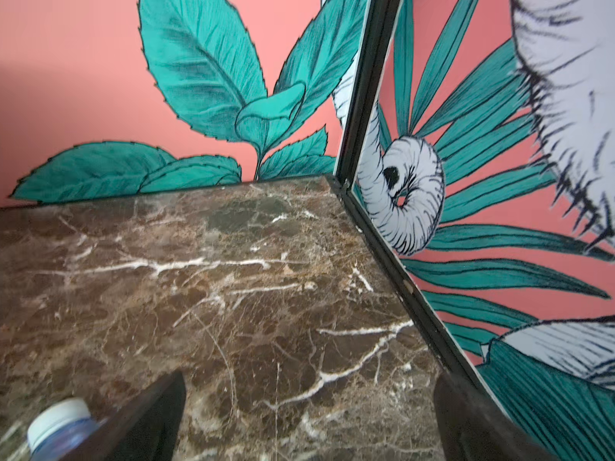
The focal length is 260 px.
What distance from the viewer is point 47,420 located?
0.18m

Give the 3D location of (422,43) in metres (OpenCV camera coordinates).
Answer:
(0.148, -0.224, 0.340)

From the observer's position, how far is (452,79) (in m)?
0.30

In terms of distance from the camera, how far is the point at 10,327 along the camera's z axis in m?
0.26

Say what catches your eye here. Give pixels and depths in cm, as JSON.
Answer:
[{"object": "purple-labelled bottle", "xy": [57, 419], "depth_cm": 17.9}]

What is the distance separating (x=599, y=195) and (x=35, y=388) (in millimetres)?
488

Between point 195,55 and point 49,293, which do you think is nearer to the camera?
point 49,293

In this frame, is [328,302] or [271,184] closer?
[328,302]

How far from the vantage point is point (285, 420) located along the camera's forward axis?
0.743ft

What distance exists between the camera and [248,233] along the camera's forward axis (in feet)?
1.24

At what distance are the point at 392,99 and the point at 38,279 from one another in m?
0.52

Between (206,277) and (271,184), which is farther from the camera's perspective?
(271,184)

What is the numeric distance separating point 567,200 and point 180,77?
0.46 metres

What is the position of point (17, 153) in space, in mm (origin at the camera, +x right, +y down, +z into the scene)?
(-400, -100, 360)

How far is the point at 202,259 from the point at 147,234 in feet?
0.30

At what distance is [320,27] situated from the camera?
1.256 feet

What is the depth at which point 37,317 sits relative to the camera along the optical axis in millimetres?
265

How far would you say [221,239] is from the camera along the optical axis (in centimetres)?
36.4
